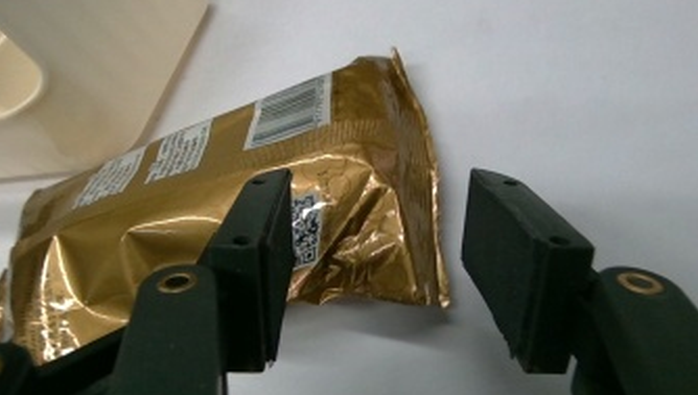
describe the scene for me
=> A shiny gold foil packet with printed labels lies on a white surface, partly behind the left finger of a black gripper. The gripper's right finger is over bare surface, and part of a beige plastic object shows in the upper left.
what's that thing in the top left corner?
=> It's a smooth beige plastic item with a rounded opening or recess, only partly in view, possibly a tray or container.
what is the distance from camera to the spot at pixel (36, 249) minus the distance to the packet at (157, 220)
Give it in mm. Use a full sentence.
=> Seen from the camera, the spot at pixel (36, 249) lies further off than the packet at (157, 220) by about 28 millimeters.
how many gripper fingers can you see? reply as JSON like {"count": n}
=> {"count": 2}
